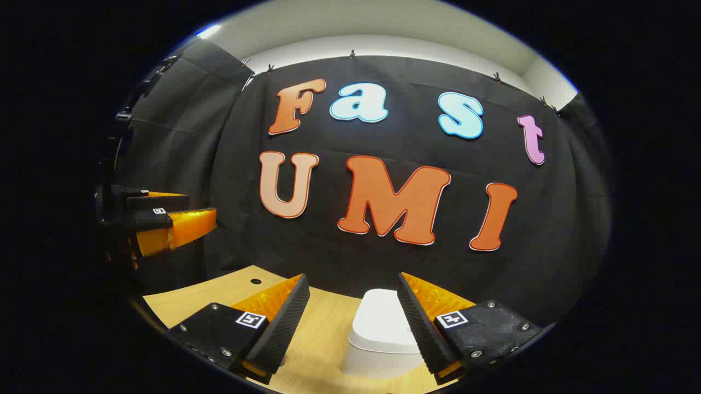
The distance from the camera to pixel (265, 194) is 707mm.
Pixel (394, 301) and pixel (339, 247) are 342mm apart.
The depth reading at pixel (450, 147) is 500mm.
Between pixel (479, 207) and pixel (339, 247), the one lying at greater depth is pixel (339, 247).
